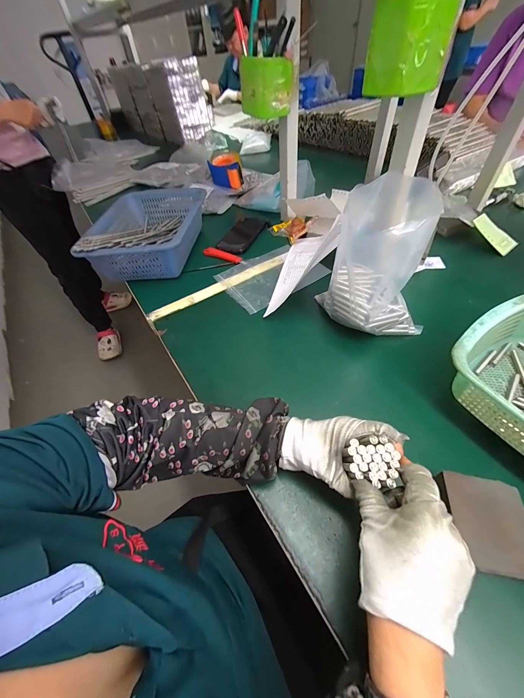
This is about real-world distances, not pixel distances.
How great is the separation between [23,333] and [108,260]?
5.323ft

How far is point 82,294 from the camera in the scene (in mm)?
1787

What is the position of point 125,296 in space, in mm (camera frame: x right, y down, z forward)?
(-905, -350, 1847)

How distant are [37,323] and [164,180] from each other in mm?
1285

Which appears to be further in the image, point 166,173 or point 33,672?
point 166,173

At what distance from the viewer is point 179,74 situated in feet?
4.36

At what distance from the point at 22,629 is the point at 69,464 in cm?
10.4

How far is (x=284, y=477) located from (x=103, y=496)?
189mm

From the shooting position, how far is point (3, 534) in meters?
0.17

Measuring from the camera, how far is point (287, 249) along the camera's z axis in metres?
0.66

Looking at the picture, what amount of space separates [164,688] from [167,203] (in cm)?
87.9

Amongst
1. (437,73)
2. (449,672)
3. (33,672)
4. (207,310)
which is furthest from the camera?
(207,310)

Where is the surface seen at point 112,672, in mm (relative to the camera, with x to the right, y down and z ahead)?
(-95, 207, 177)

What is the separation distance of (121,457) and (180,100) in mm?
1751

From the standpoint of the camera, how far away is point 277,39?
480 millimetres

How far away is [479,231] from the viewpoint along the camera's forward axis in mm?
610

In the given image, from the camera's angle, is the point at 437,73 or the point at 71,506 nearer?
the point at 71,506

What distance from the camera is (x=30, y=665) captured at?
0.468 ft

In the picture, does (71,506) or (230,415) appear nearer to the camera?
(71,506)

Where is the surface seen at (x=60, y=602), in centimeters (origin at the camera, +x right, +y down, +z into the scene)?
(-11.5, 14.5, 15.8)

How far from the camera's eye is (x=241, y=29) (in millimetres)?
525

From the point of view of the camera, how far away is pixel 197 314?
542 millimetres

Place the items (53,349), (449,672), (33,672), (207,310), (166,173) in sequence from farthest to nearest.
(53,349) > (166,173) > (207,310) > (449,672) > (33,672)
